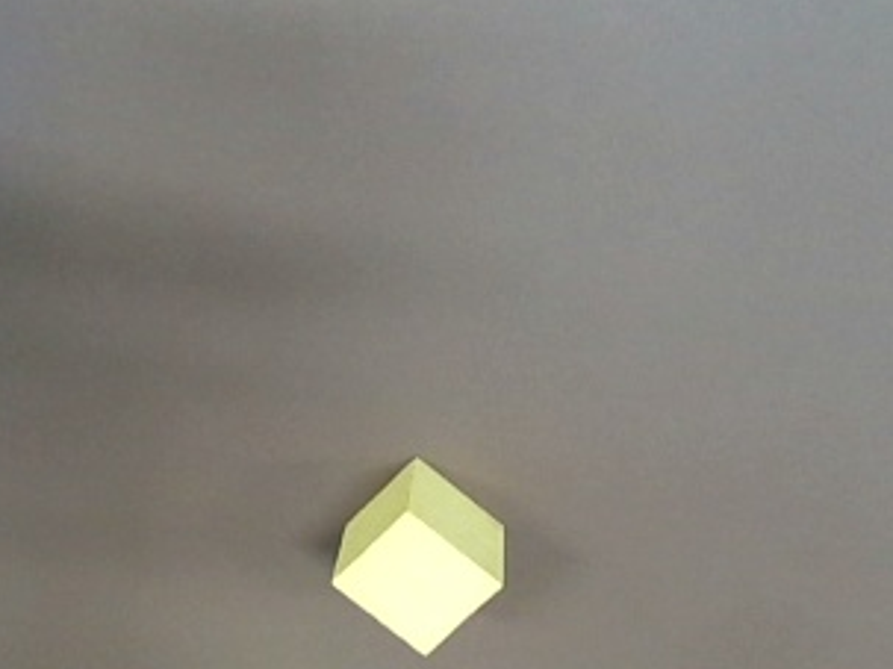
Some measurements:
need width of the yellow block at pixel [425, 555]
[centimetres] 7.9
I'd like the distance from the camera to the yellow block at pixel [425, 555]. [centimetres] 56.6
